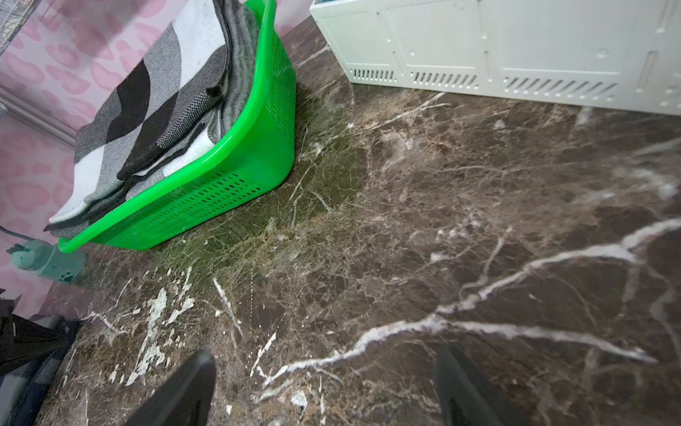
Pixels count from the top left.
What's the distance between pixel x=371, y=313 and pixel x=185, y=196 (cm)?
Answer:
about 22.3 centimetres
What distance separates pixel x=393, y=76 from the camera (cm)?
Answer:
about 28.2 centimetres
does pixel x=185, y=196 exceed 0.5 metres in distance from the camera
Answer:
no
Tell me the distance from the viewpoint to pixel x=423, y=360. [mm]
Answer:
about 179 millimetres
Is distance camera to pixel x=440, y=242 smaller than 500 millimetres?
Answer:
yes
